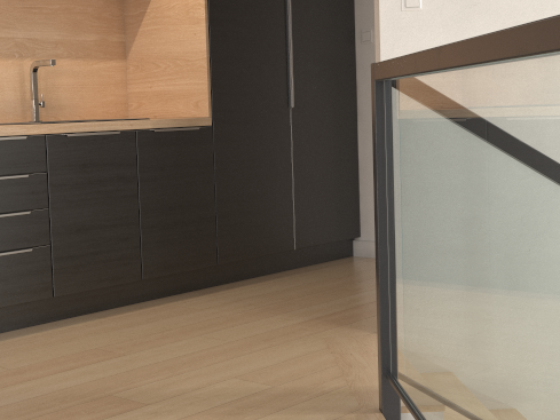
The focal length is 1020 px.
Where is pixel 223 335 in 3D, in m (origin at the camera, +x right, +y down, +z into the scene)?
(-0.22, 0.49, 3.99)

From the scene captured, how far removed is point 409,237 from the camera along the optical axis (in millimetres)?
2565

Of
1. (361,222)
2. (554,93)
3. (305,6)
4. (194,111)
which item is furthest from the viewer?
(361,222)

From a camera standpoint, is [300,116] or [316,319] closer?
[316,319]

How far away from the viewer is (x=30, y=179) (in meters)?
4.16

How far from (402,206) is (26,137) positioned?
204cm

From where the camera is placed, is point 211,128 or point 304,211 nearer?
point 211,128

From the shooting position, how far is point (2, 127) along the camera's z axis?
4051 millimetres

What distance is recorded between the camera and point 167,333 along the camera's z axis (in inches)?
160

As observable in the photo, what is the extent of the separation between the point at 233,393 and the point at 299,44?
2.70 metres

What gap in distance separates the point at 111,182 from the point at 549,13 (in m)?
1.98

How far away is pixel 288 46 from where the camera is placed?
537cm

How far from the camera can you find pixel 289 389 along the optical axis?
3211mm

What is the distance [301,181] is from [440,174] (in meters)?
3.31

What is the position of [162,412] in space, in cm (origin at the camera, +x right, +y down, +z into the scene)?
(-35, 60, 300)

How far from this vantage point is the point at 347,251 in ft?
19.5

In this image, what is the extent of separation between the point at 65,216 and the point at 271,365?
1291mm

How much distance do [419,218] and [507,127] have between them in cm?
74

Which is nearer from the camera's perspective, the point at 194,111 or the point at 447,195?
the point at 447,195

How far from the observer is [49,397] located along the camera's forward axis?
3188 mm

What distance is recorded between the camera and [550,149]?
59.4 inches

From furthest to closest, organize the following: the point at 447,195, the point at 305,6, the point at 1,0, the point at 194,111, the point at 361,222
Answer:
the point at 361,222 > the point at 305,6 > the point at 194,111 > the point at 1,0 > the point at 447,195

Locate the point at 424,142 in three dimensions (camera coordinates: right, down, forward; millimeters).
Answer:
(332, -156, 2349)
